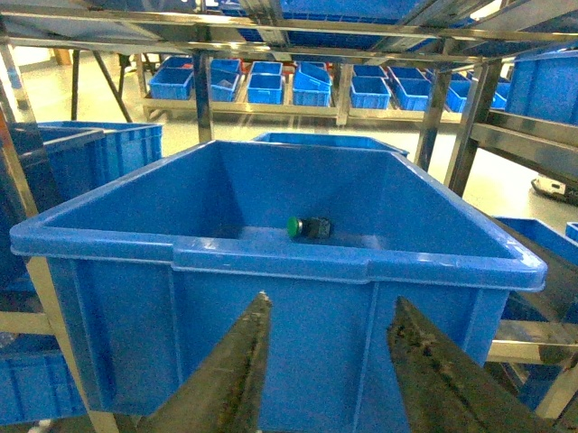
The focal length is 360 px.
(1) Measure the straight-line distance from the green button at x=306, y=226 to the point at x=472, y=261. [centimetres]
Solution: 44.0
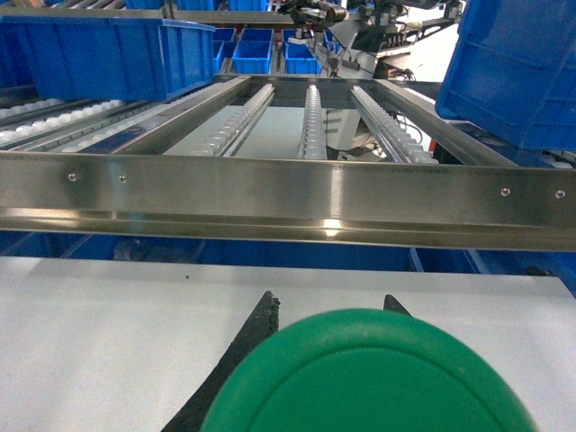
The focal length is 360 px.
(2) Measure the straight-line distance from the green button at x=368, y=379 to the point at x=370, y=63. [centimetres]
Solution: 184.6
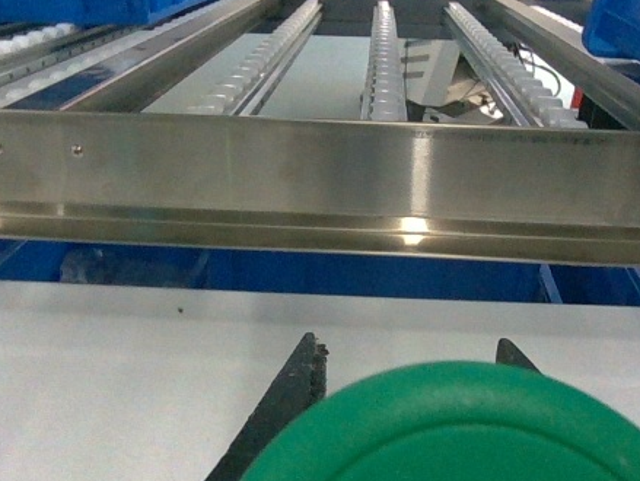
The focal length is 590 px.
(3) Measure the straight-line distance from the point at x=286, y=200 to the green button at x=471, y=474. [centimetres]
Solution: 33.0
